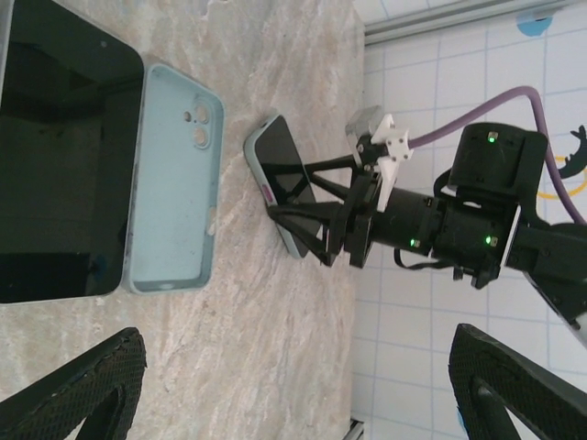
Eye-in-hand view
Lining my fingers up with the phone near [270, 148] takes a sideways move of twenty-four millimetres left.
